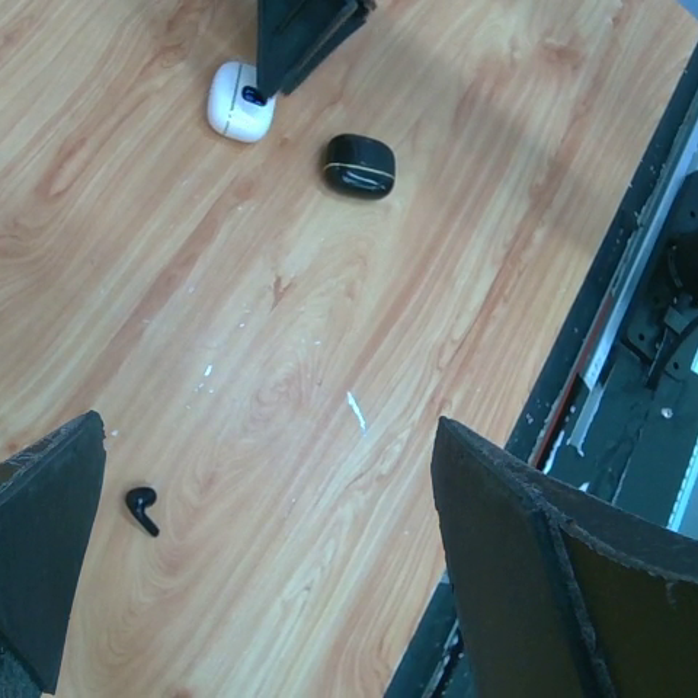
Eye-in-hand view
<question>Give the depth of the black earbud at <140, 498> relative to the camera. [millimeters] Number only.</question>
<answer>372</answer>
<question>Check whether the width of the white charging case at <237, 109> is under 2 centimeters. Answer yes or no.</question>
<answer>no</answer>
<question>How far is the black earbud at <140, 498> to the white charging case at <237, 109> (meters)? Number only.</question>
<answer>0.261</answer>
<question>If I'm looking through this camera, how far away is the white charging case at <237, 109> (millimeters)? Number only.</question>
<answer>423</answer>
